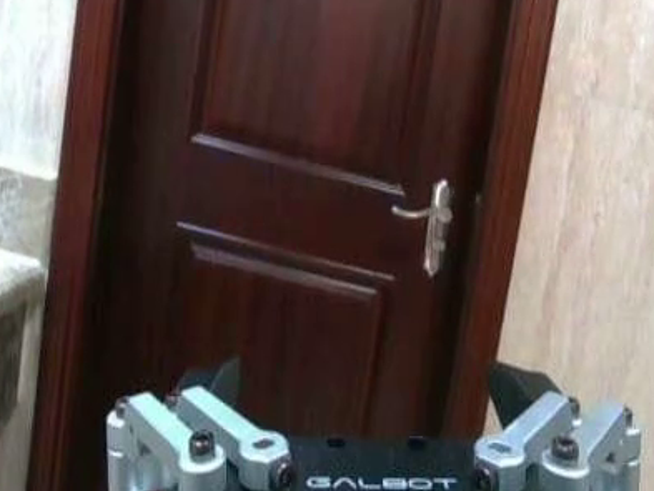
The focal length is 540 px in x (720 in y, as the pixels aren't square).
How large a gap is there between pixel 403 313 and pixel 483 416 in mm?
213

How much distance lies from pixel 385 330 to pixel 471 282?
0.663 feet

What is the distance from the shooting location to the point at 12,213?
0.950 meters

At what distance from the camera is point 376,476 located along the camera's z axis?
0.139 m

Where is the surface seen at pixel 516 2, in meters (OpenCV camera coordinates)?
(0.343, -0.331, 0.953)

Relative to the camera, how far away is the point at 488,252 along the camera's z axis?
0.982 m

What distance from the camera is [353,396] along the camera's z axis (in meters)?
1.134

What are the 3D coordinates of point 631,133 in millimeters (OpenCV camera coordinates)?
(569, -157, 991)

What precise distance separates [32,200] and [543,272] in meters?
0.930

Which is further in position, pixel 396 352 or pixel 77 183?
pixel 396 352

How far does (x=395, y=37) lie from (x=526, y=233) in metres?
0.379

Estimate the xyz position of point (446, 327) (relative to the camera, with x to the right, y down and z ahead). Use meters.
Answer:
(0.238, 0.120, 1.086)

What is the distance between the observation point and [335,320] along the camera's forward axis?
111.1cm

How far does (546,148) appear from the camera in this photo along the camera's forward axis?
0.988 m

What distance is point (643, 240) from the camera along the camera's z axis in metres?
1.019

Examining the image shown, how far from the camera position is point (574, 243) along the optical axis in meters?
1.014

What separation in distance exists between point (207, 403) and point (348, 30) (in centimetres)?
95.5

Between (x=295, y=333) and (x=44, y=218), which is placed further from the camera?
(x=295, y=333)

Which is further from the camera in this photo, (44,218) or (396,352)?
(396,352)

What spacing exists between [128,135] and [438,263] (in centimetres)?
63.2

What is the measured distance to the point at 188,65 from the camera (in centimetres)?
103.9
